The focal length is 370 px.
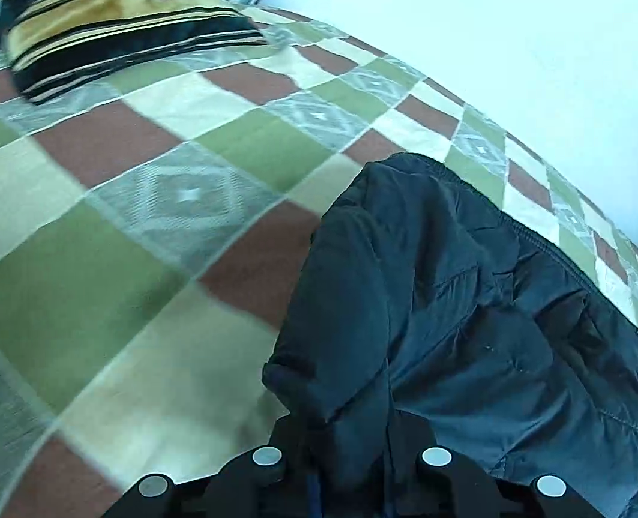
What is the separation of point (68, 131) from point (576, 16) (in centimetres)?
92.4

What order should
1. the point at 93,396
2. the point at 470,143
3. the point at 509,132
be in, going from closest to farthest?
the point at 93,396 < the point at 470,143 < the point at 509,132

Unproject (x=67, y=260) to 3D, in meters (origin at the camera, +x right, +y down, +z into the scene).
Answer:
(-0.137, -0.003, 0.168)

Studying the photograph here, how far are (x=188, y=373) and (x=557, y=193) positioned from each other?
0.70 m

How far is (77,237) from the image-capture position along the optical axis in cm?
18.1

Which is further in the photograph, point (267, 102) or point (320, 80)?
point (320, 80)

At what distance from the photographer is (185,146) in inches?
10.68

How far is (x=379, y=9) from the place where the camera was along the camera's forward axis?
0.73m

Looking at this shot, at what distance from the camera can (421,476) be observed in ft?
0.21

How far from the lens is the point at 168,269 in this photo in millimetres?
191

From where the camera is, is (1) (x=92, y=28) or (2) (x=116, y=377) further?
(1) (x=92, y=28)

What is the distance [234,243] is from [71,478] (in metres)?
0.16

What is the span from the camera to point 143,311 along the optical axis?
6.62 inches

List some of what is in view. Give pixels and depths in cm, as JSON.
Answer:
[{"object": "checked bedspread", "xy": [72, 280], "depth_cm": 16.3}]

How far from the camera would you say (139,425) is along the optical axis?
13.0 centimetres

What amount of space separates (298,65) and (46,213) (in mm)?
445

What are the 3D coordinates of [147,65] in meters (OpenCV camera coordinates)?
(-0.198, -0.222, 0.348)

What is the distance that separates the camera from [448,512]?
53 millimetres
